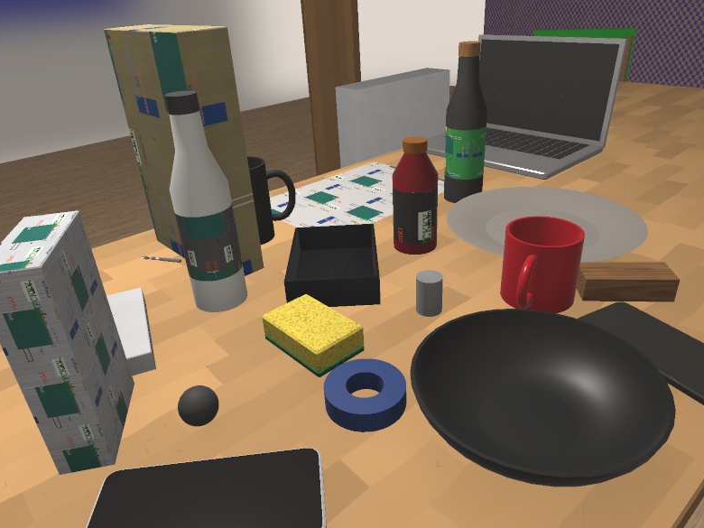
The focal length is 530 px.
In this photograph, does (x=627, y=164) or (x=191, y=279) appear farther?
(x=627, y=164)

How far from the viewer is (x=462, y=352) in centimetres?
47.0

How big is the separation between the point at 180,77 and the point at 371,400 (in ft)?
1.22

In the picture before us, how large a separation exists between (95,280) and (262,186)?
32.3 centimetres

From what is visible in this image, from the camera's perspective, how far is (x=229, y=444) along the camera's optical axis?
0.42m

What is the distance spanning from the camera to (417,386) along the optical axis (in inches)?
16.02

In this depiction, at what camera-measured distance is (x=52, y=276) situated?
1.121 feet

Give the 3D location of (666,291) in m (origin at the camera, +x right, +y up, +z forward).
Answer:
(0.327, -0.029, 0.555)

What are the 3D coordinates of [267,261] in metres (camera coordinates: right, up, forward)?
(-0.110, 0.003, 0.695)

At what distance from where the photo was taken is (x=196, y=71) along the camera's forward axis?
1.765 feet

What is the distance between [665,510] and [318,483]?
0.23m

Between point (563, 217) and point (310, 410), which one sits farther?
point (563, 217)

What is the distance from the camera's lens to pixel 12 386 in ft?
1.63

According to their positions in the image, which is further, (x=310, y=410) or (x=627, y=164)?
(x=627, y=164)

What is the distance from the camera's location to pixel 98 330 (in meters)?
0.41

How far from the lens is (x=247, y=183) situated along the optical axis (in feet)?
2.04

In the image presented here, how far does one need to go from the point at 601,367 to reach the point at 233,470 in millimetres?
305
